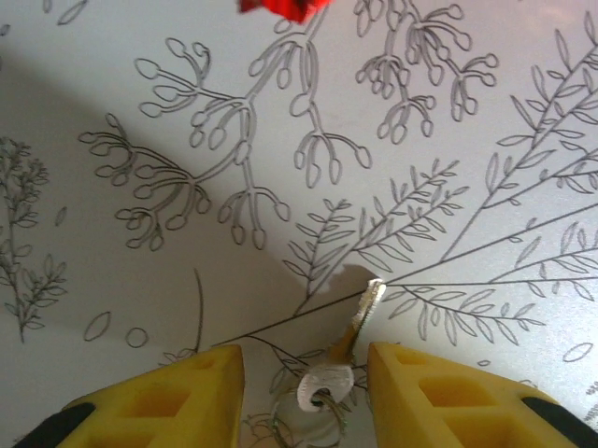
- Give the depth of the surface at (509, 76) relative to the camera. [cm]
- Around 8.3 cm.
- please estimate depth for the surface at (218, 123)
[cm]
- Approximately 8.8 cm.
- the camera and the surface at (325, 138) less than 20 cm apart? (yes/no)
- yes
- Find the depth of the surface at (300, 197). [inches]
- Somewhere near 3.6 in.
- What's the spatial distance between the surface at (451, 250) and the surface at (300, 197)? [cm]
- Just about 4.0 cm.
